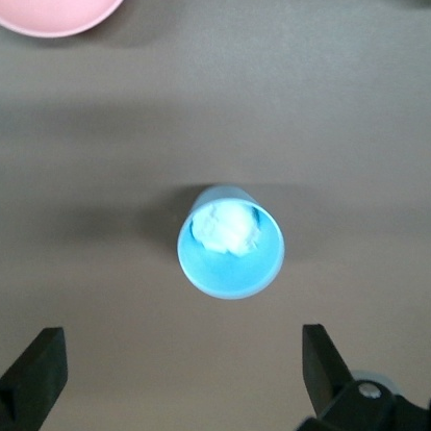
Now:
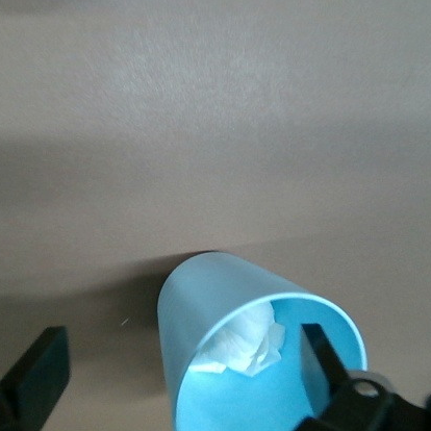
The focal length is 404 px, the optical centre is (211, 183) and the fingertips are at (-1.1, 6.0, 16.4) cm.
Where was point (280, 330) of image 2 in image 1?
[258, 233]
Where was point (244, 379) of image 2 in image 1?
[236, 258]
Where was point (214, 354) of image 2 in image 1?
[219, 238]
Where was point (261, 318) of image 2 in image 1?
[246, 222]
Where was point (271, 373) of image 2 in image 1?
[250, 257]
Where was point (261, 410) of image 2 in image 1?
[244, 277]
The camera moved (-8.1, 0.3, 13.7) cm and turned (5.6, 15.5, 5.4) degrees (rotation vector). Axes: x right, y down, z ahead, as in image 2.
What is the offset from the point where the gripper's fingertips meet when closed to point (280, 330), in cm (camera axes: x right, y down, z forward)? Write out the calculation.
Same point in image 1: (258, 233)
Lens distortion: small
Without the rotation = (258, 233) rotated by (-5.6, -15.5, -5.4) degrees = (154, 275)
Shift in x = 154 − 280 = -126 px
Pixels from centre = 154 − 211 = -57 px
Depth = (focal length × move right − pixels from centre × move ahead) ÷ shift = (404 × (-8.1) − (-57) × 13.7) ÷ (-126) = (-3272.4 − (-780.9)) ÷ (-126) = -2491.5 ÷ (-126) = 19.8 cm
Right of the camera = (x − centre x) × depth ÷ focal length = (280 − 211) × 19.8 ÷ 404 = 3.4 cm
Down from the camera = (y − centre y) × depth ÷ focal length = (330 − 183) × 19.8 ÷ 404 = 7.2 cm
From the fingertips = (right, down, depth) − fingertips = (3.4, 7.2, 19.8) − (-1.1, 6.0, 16.4) = (4.5, 1.2, 3.4) cm
Is that point where the fingertips would close? no
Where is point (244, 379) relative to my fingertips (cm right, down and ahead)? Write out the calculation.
Same point in image 1: (236, 258)
Lens distortion: small
Without the rotation = (236, 258) rotated by (-5.6, -15.5, -5.4) degrees = (134, 304)
Shift in x = 134 − 244 = -110 px
Pixels from centre = 134 − 211 = -77 px
Depth = (focal length × move right − pixels from centre × move ahead) ÷ shift = (404 × (-8.1) − (-77) × 13.7) ÷ (-110) = (-3272.4 − (-1054.9)) ÷ (-110) = -2217.5 ÷ (-110) = 20.2 cm
Right of the camera = (x − centre x) × depth ÷ focal length = (244 − 211) × 20.2 ÷ 404 = 1.7 cm
Down from the camera = (y − centre y) × depth ÷ focal length = (379 − 183) × 20.2 ÷ 404 = 9.8 cm
From the fingertips = (right, down, depth) − fingertips = (1.7, 9.8, 20.2) − (-1.1, 6.0, 16.4) = (2.8, 3.8, 3.8) cm
Is that point where the fingertips would close? no
